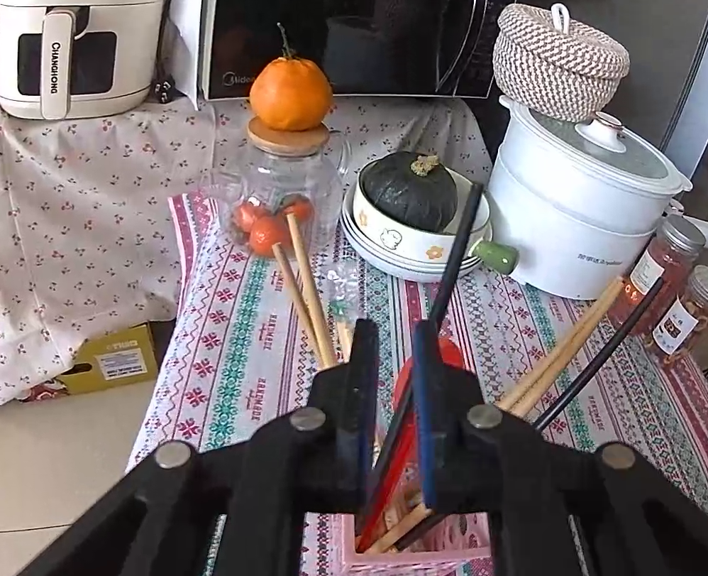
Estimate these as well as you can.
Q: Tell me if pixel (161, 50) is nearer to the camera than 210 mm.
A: no
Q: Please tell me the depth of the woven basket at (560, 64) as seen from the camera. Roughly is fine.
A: 369 mm
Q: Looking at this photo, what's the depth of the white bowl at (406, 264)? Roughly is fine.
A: 430 mm
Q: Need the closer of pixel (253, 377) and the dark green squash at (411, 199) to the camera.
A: pixel (253, 377)
